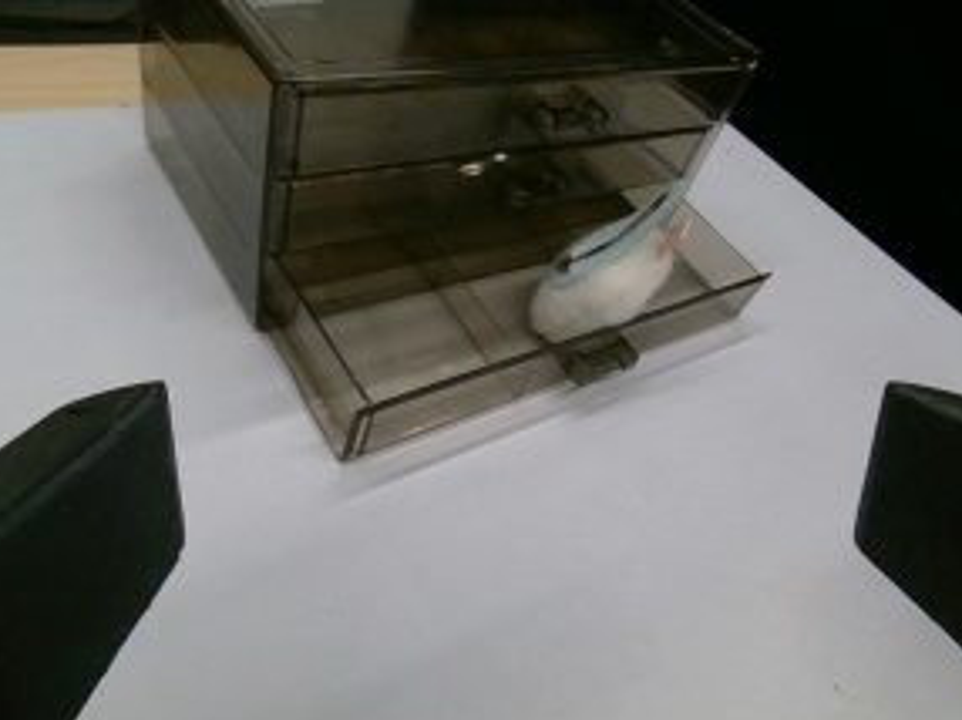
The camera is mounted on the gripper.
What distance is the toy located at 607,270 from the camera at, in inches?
11.3

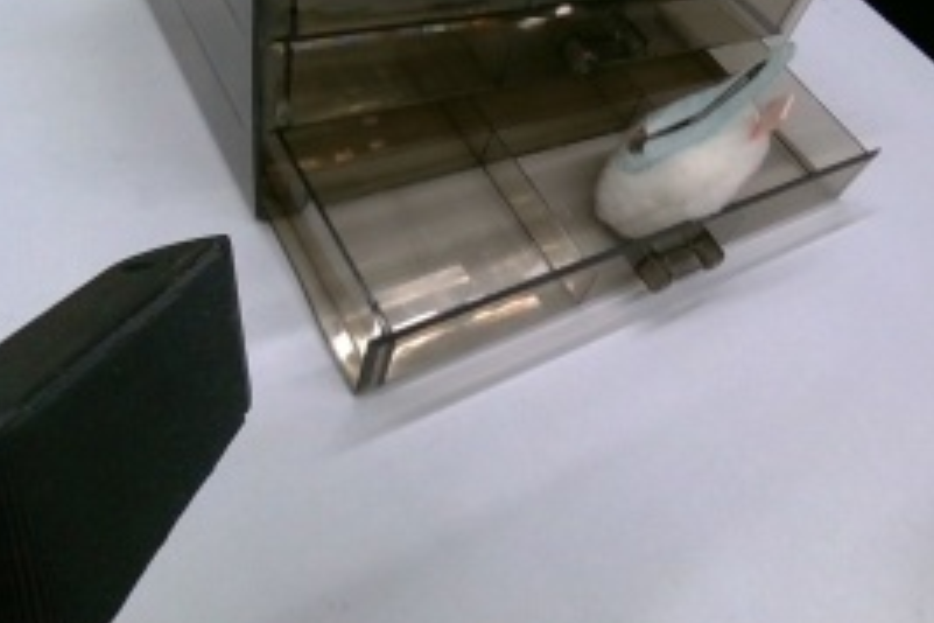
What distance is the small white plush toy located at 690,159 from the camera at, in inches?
9.6

